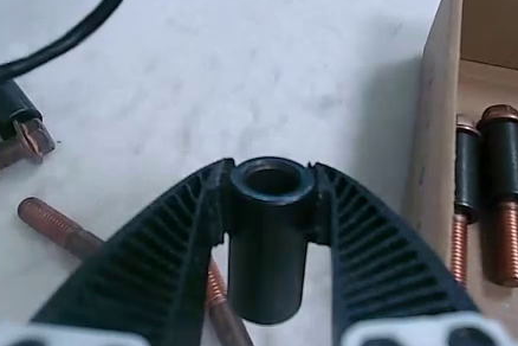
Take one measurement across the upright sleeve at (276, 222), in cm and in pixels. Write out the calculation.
Actual size: about 4.2 cm
Opposite edges: (276, 158), (276, 324)
Size in pixels = 324 - 158 = 166 px
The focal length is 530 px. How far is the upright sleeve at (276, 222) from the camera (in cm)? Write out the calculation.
Distance = focal length * actual size / size in pixels = 530 * 4.2 / 166 = 13.4 cm
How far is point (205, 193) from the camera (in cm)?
11.8
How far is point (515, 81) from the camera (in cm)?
26.5
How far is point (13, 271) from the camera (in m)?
0.198
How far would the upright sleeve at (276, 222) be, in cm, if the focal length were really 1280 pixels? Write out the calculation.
Distance = focal length * actual size / size in pixels = 1280 * 4.2 / 166 = 32.4 cm
